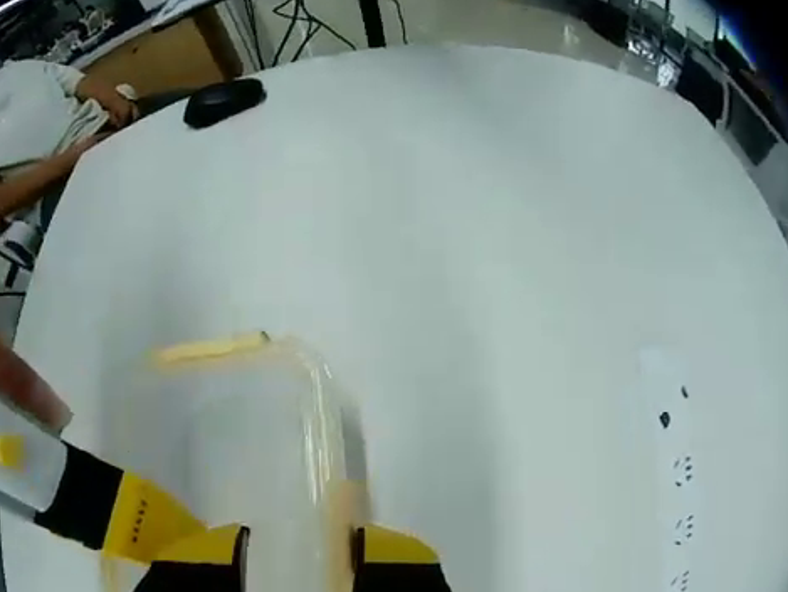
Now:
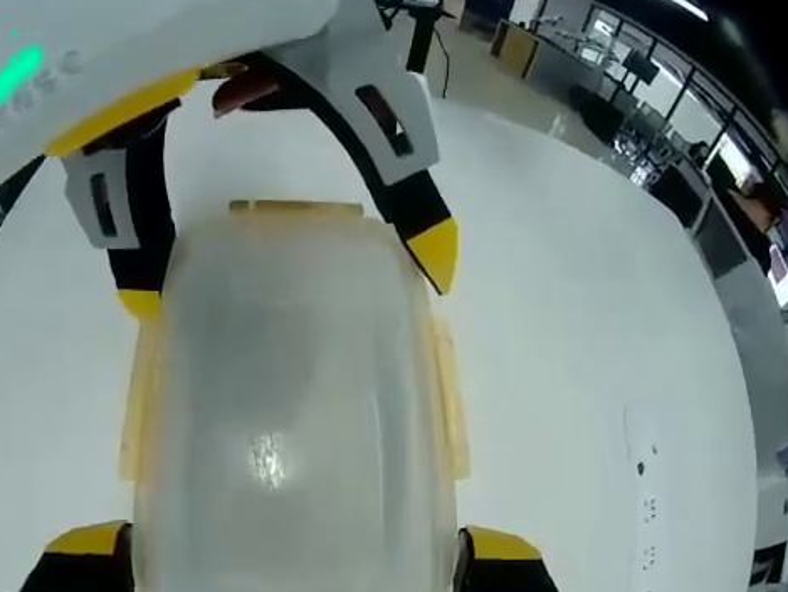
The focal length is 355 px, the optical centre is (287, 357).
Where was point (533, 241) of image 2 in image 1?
[496, 170]
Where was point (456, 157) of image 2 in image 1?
[402, 104]
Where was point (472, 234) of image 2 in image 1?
[416, 184]
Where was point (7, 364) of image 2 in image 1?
hidden
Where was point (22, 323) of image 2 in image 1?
[51, 366]
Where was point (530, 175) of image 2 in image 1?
[494, 97]
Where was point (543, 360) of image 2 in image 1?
[507, 306]
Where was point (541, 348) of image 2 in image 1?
[505, 292]
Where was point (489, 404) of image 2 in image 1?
[433, 367]
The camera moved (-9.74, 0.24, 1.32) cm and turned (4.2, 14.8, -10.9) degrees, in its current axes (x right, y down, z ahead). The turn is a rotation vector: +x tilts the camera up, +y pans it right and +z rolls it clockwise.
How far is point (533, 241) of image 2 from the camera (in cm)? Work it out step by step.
Match in image 1: (496, 170)
Lens distortion: too large to triangulate
Estimated depth ≈ 25.7 cm
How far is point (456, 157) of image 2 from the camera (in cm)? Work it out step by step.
Match in image 1: (402, 104)
Lens distortion: too large to triangulate
Estimated depth ≈ 30.1 cm
